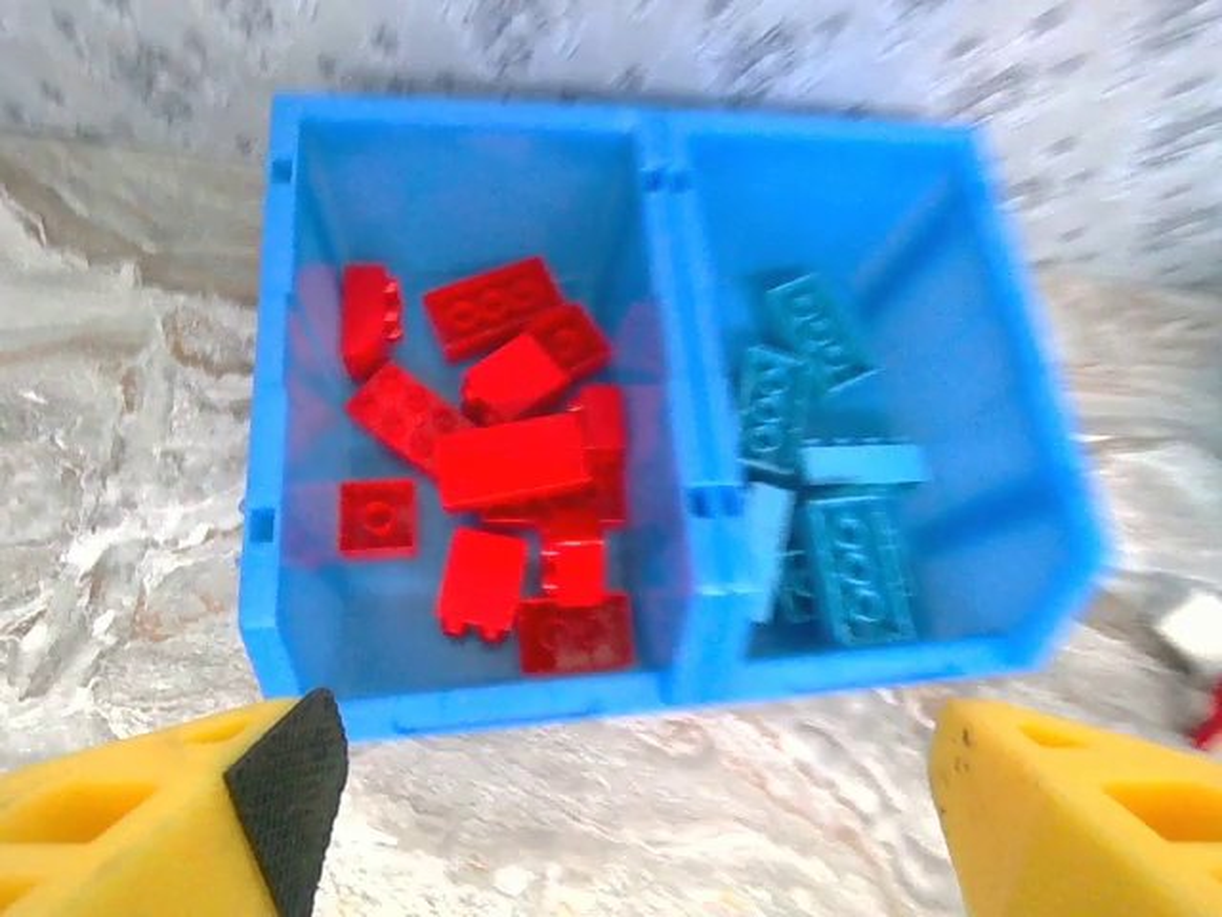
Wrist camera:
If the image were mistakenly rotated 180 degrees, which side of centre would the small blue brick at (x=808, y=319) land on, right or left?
left
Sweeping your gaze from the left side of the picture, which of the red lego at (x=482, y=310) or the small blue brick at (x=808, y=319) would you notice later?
the small blue brick
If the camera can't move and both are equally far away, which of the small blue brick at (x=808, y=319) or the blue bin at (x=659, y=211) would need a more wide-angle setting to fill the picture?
the blue bin
